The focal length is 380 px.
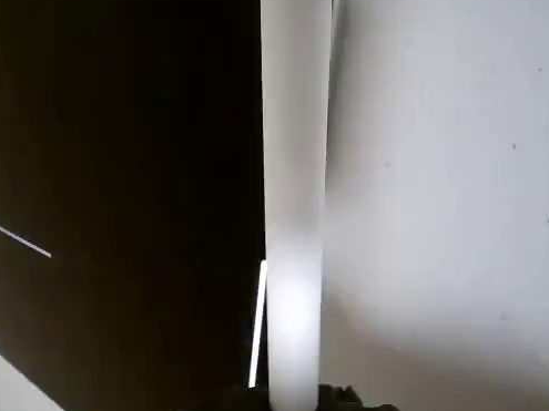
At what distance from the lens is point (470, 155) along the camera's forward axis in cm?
10.4

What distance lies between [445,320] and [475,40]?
74 millimetres

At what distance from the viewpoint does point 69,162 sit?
5.59 inches

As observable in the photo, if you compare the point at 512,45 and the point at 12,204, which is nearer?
the point at 512,45

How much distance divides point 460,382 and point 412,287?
1.28 inches

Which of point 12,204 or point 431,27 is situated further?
point 12,204

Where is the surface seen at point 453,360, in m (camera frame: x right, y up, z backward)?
(0.053, -0.047, -0.119)

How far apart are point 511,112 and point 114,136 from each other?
0.111 m

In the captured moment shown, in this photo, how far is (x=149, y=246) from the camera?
0.426 feet

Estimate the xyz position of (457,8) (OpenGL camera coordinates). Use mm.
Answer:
(41, 45, -98)

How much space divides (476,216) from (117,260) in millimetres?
119

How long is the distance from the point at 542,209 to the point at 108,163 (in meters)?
0.126

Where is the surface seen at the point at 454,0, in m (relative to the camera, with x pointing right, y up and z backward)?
(0.041, 0.047, -0.098)

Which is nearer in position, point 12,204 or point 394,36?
point 394,36

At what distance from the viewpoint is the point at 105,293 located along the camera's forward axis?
15.1 centimetres

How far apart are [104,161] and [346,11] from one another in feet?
0.289

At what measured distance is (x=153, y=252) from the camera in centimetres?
12.9

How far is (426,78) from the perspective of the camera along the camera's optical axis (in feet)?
0.343

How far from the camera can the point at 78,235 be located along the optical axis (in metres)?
0.151

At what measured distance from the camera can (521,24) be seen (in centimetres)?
9.4

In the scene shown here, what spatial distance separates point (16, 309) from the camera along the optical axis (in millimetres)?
205
